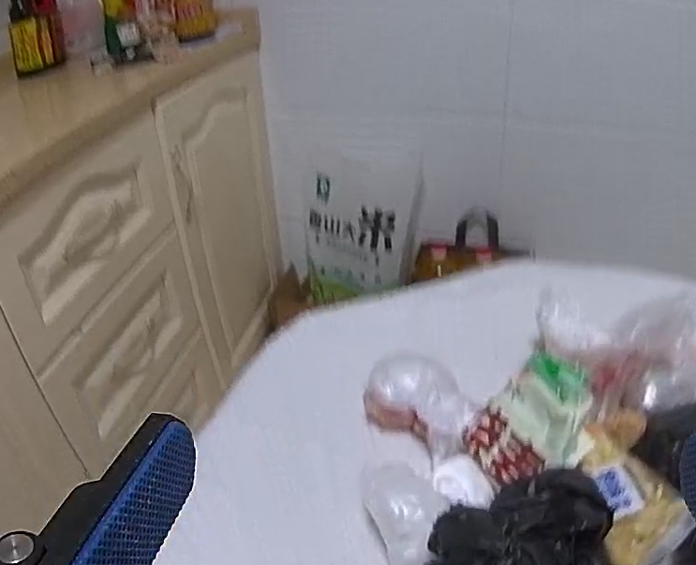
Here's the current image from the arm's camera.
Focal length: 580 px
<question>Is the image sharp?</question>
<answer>No, it is rather soft and blurry, especially around the items on the table.</answer>
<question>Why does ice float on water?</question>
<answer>Ice is less dense than liquid water because water expands when it freezes.</answer>
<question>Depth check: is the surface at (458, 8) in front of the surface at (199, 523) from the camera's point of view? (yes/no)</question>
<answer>No</answer>
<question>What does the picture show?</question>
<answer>It shows a white table with plastic bags and packaged items on it, beside cream cabinets in what looks like a kitchen.</answer>
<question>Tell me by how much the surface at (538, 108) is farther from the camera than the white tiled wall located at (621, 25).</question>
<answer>The surface at (538, 108) is farther by 153 mm.</answer>
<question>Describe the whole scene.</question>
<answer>A white table holds a cluster of clear and black plastic bags and packaged goods. To the left are cream cabinets with bottles on the countertop, and a large white bag with Chinese lettering stands against the pale tiled wall. Part of a blue and black gripper shows at the lower left.</answer>
